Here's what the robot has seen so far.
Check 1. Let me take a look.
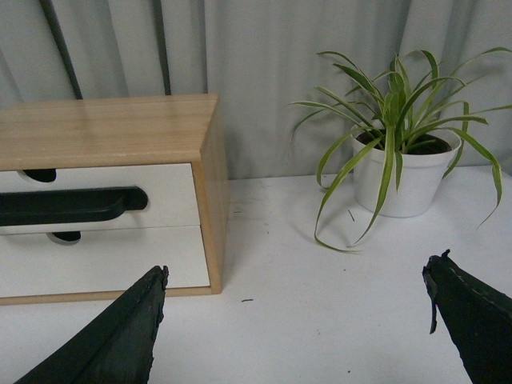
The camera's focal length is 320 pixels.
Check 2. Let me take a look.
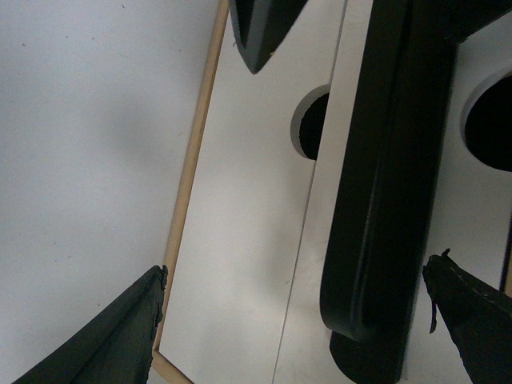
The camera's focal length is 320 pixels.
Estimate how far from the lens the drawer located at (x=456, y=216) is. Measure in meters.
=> 0.113 metres
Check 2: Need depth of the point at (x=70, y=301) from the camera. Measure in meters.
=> 0.205 metres
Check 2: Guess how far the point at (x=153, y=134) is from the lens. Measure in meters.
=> 0.238 metres
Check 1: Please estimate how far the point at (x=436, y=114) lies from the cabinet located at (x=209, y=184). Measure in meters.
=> 0.483 metres
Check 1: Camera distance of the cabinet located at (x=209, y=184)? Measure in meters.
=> 0.376 metres
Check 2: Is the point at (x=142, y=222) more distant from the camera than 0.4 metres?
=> no
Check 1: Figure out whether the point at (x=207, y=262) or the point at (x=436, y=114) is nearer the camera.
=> the point at (x=207, y=262)
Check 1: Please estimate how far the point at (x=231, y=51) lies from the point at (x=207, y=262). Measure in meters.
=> 0.387 metres
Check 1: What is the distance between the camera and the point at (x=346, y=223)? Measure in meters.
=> 0.579 metres
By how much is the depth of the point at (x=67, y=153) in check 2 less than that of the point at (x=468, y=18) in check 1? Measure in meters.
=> 0.352 metres
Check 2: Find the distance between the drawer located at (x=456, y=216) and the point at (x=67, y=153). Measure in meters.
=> 0.211 metres
